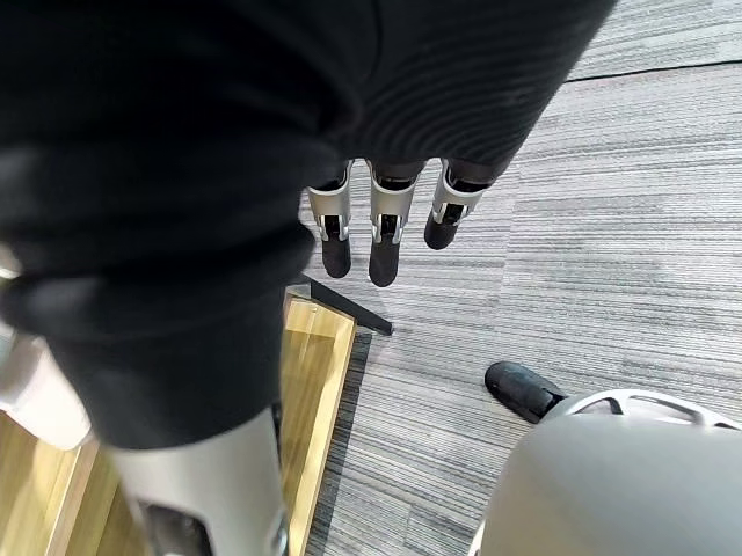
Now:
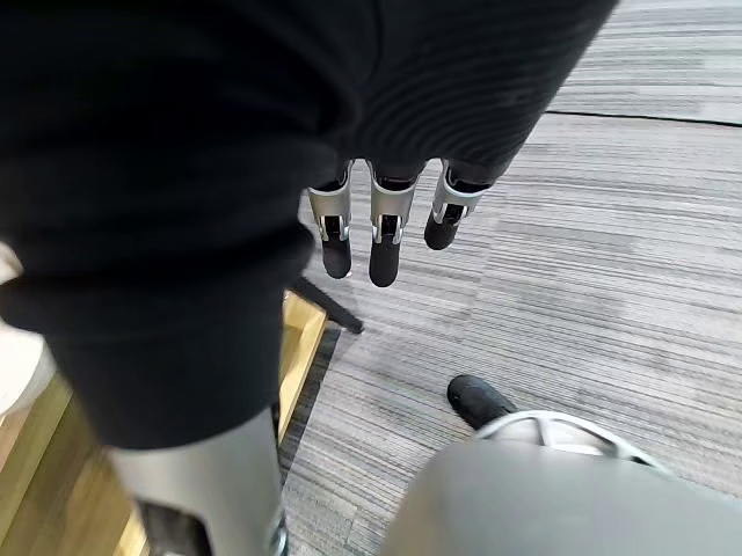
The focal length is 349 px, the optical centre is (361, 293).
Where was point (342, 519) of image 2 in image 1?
[398, 518]
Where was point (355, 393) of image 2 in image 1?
[393, 393]
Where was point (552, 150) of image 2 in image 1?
[562, 120]
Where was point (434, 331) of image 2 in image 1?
[463, 322]
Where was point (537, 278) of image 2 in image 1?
[563, 253]
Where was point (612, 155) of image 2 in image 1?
[626, 115]
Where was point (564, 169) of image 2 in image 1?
[576, 138]
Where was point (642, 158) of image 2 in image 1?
[659, 111]
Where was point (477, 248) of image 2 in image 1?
[496, 233]
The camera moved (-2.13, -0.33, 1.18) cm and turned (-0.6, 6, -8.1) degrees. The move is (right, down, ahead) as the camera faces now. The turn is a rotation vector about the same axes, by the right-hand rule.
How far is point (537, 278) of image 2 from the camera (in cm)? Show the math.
Same point in image 1: (563, 253)
Lens distortion: small
With the camera's turn undone = (563, 253) rotated by (0.6, -6, 8.1) degrees = (521, 276)
Disparity in x = 521 - 537 = -16 px
Pixels from centre = 521 - 361 = 160 px
Depth = (focal length × move right - pixels from centre × move ahead) / disparity = (349 × (-2.13) - 160 × 1.18) / (-16) = (-743.37 - 188.8) / (-16) = -932.17 / (-16) = 58.3 cm
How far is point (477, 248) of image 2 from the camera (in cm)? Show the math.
Same point in image 1: (496, 233)
Lens distortion: small
With the camera's turn undone = (496, 233) rotated by (0.6, -6, 8.1) degrees = (463, 248)
Disparity in x = 463 - 477 = -14 px
Pixels from centre = 463 - 361 = 102 px
Depth = (focal length × move right - pixels from centre × move ahead) / disparity = (349 × (-2.13) - 102 × 1.18) / (-14) = (-743.37 - 120.36) / (-14) = -863.73 / (-14) = 61.7 cm
